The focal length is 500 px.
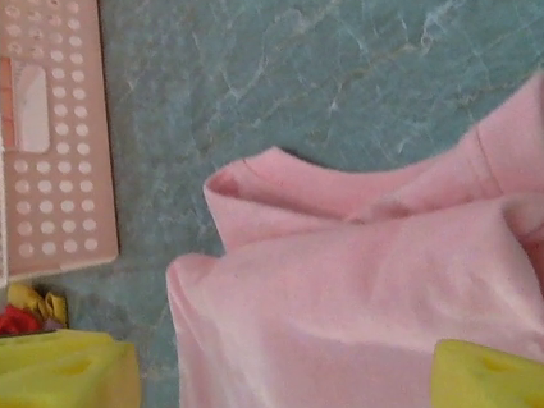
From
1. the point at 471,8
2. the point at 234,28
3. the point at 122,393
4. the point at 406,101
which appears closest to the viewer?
the point at 122,393

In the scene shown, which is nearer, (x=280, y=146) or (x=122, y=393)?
(x=122, y=393)

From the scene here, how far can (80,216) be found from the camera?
37.6 centimetres

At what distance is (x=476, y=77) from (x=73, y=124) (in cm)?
31.8

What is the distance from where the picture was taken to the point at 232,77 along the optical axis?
0.26 meters

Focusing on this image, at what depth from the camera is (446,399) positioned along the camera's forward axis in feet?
0.29

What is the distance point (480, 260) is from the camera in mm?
126

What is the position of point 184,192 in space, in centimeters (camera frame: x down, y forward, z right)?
(-0.7, 30.6, -5.3)

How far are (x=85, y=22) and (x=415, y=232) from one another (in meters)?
0.36

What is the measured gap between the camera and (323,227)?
0.630ft

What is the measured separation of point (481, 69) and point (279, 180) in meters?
0.10

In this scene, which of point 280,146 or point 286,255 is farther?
point 280,146

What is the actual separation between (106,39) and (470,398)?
404 mm

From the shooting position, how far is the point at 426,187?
0.15 m

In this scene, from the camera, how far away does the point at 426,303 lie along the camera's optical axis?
0.14 metres

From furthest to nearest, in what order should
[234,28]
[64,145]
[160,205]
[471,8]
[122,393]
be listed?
[64,145], [160,205], [234,28], [471,8], [122,393]

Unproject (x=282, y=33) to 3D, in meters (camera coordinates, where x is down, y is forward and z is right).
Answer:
(-0.078, 0.224, 0.005)

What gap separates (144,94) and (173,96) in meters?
0.05

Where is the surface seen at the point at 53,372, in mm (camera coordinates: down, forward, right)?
(26, 80, -34)

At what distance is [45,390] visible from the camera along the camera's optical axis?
74mm

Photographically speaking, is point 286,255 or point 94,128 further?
point 94,128

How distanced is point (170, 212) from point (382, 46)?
0.616ft

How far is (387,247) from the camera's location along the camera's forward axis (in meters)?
0.15
